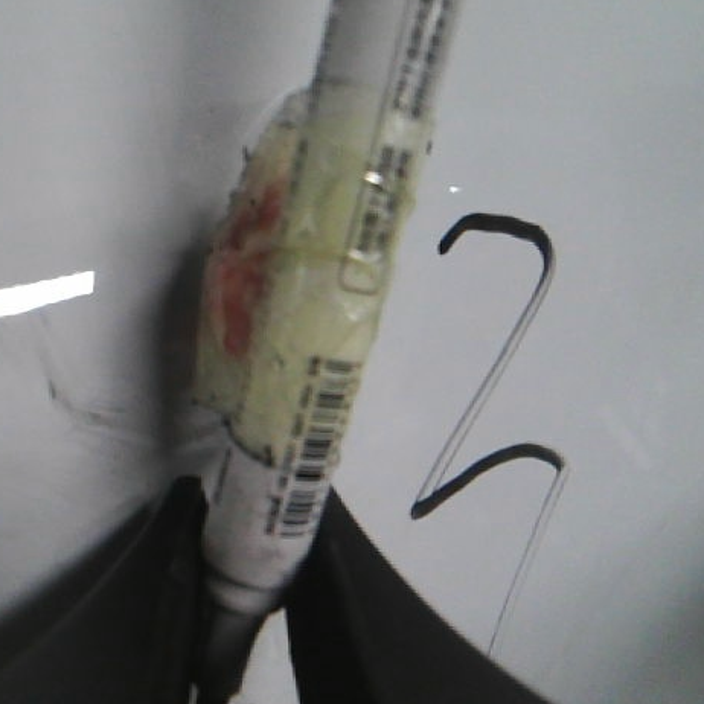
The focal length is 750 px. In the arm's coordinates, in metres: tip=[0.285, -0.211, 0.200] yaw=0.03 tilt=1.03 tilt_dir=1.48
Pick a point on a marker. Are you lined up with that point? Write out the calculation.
Marker: at (314, 337)
Spot straight below the gripper: (245, 535)
Gap right in the picture ≈ -0.003 m
Gap up in the picture ≈ 0.003 m
Picture right, in the arm's axes = (cos(yaw), sin(yaw)) = (cos(0.03), sin(0.03)) = (1.000, 0.030)
Picture up, in the arm's axes = (-sin(yaw), cos(yaw)) = (-0.030, 1.000)
Move = gap right · picture right + gap up · picture up = -0.003 · (1.000, 0.030) + 0.003 · (-0.030, 1.000) = (-0.003, 0.003) m
New position = tip + move = (0.285, -0.211) + (-0.003, 0.003) = (0.282, -0.208) m
Distance to move = √((-0.003)² + 0.003²) = 0.004 m
Lined up (within 0.02 m)? 0.004 < 0.02, so yes
